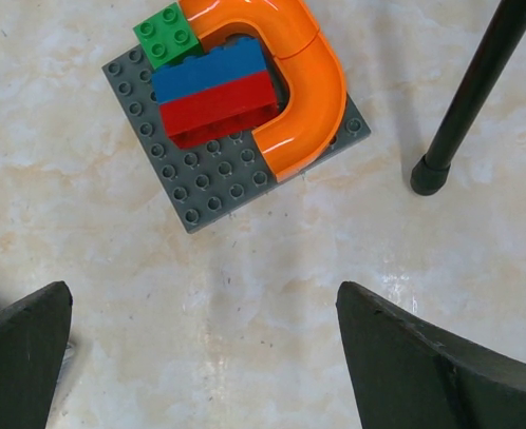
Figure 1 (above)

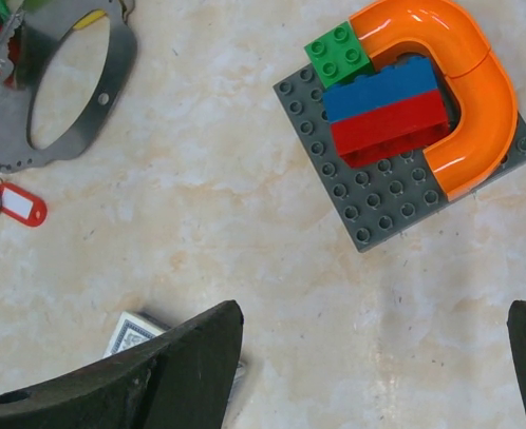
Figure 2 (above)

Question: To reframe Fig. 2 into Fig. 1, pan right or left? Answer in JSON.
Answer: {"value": "right"}

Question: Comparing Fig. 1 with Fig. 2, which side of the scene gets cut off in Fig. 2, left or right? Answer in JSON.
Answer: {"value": "right"}

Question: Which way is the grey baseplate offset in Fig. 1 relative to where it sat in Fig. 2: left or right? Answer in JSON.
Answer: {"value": "left"}

